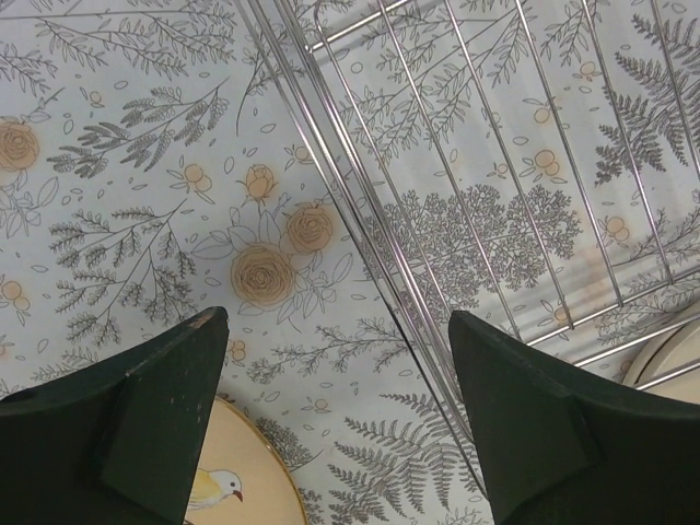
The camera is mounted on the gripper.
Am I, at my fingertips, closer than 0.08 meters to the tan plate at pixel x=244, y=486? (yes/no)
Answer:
no
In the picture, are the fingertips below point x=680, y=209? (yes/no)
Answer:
yes
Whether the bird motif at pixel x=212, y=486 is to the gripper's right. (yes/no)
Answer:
no
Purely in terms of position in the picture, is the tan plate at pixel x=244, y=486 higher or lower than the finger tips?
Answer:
lower
